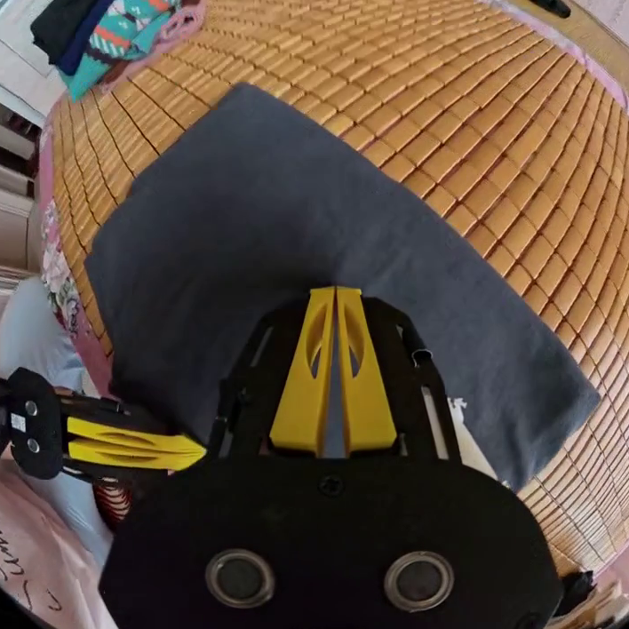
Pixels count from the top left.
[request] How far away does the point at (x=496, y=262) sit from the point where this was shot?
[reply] 14.9 cm
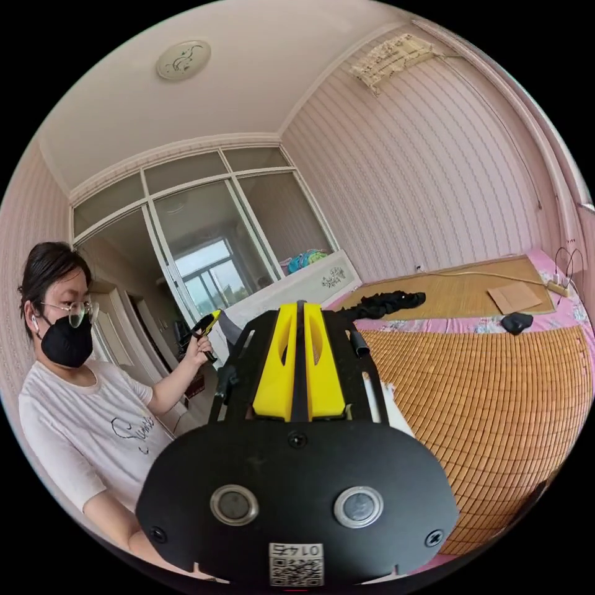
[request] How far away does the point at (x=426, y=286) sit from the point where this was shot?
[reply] 115.2 cm
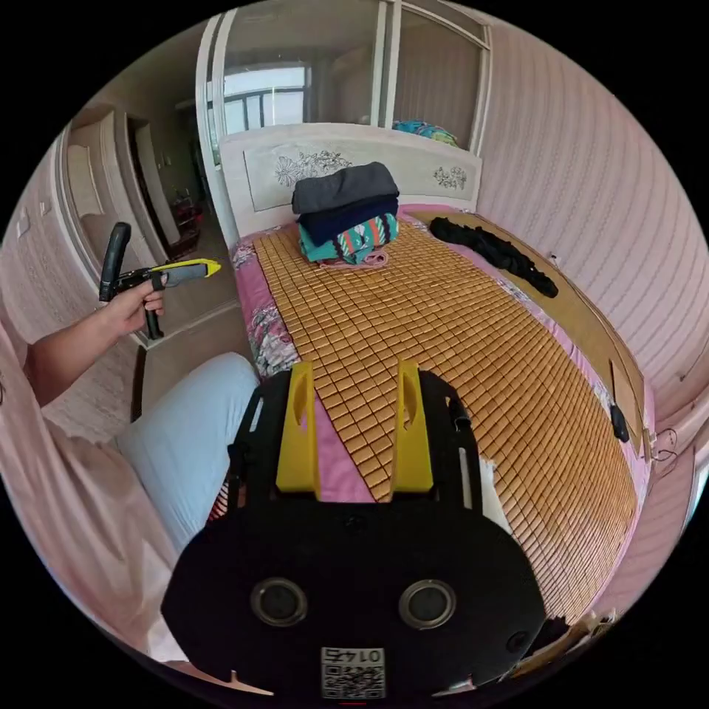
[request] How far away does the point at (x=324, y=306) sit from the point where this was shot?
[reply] 52.9 cm
